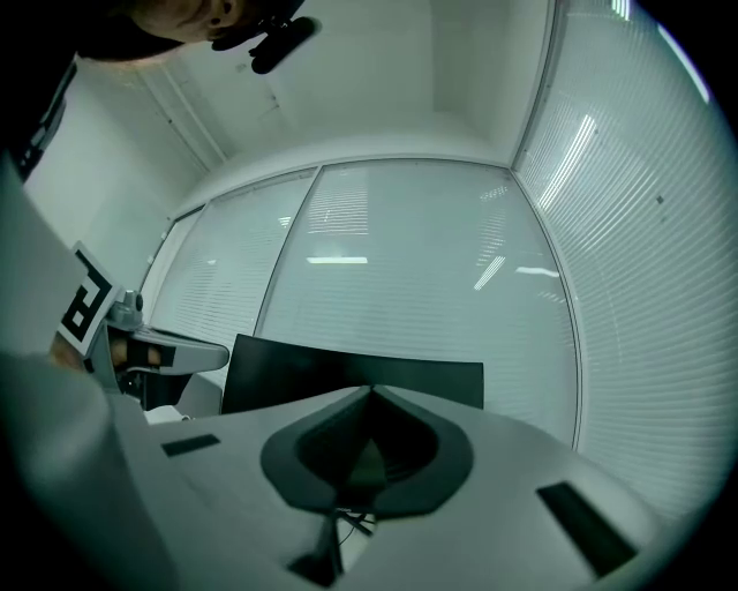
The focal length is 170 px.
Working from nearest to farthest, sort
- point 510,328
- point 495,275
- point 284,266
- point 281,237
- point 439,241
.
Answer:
point 510,328 → point 495,275 → point 439,241 → point 284,266 → point 281,237

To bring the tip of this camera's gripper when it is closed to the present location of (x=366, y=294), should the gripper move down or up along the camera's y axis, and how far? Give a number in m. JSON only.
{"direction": "up", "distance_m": 0.061}

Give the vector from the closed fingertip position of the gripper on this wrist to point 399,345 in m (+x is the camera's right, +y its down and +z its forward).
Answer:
(0.096, 0.098, 0.423)

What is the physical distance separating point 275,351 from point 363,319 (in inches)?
11.73

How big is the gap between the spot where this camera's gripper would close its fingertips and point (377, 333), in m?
0.45

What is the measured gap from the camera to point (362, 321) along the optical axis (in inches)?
22.67

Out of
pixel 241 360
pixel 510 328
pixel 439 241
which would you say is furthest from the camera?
pixel 439 241

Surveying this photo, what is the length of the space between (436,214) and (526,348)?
0.64m

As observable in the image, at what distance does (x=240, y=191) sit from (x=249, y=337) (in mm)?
1514

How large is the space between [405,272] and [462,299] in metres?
0.22

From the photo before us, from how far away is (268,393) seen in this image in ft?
1.05

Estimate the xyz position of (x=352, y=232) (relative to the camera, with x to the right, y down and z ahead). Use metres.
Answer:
(-0.082, -0.283, 0.733)

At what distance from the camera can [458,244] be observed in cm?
64.2

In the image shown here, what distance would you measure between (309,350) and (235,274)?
0.71 metres

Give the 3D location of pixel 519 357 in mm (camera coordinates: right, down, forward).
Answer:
(486, 197, 454)

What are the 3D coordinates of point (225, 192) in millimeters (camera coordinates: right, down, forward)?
(-1338, -966, 1179)

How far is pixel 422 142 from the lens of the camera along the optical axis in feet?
3.28

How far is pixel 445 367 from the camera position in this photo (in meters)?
0.37

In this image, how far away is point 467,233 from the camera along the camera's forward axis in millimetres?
656

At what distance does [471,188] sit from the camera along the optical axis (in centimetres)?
77.0

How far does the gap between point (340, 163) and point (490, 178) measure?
37.71 inches

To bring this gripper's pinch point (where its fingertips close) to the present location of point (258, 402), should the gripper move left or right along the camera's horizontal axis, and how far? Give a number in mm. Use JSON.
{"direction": "left", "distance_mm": 238}

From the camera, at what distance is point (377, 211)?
2.511 ft

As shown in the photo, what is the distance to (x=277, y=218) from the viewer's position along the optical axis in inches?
34.03

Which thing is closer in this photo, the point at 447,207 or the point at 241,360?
the point at 241,360

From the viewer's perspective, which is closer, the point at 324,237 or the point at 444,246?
the point at 444,246

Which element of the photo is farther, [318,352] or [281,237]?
[281,237]
